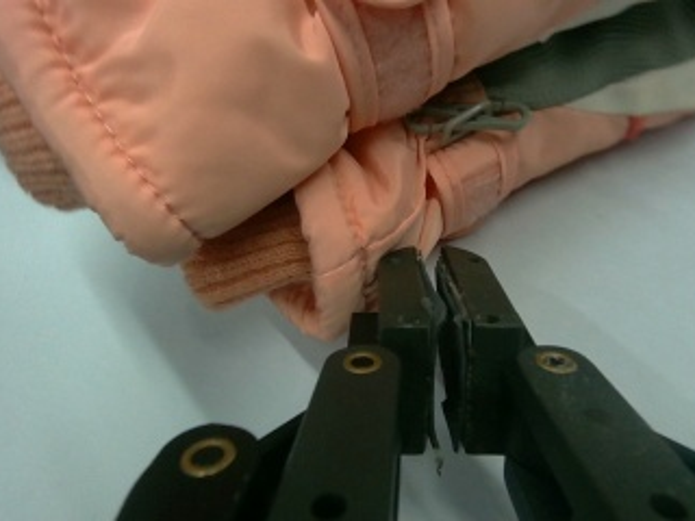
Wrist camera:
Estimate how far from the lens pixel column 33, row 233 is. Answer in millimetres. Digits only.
193

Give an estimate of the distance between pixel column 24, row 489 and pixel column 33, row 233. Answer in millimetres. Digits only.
97

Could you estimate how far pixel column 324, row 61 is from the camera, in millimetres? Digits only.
87

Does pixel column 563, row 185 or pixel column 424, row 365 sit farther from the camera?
pixel column 563, row 185

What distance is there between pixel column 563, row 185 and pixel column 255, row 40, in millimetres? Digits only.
115

